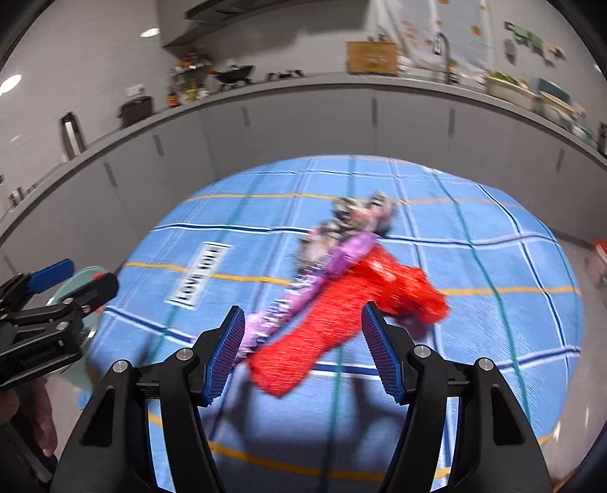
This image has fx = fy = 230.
<question>please estimate depth for the surface at (252, 90)
A: 16 cm B: 120 cm C: 31 cm D: 61 cm</question>
<answer>B</answer>
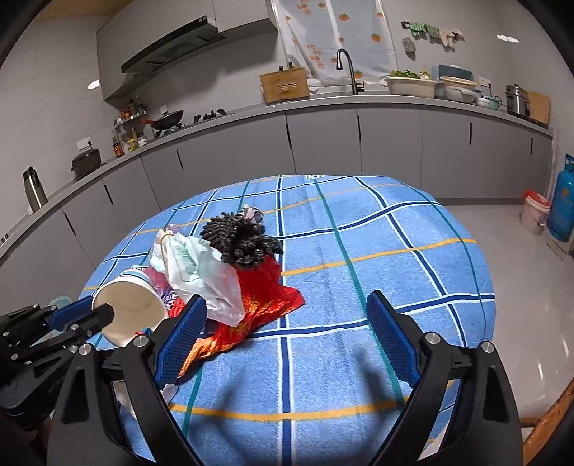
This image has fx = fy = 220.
<question>please estimate depth for the surface at (374, 125)
A: 113 cm B: 222 cm</question>
<answer>A</answer>
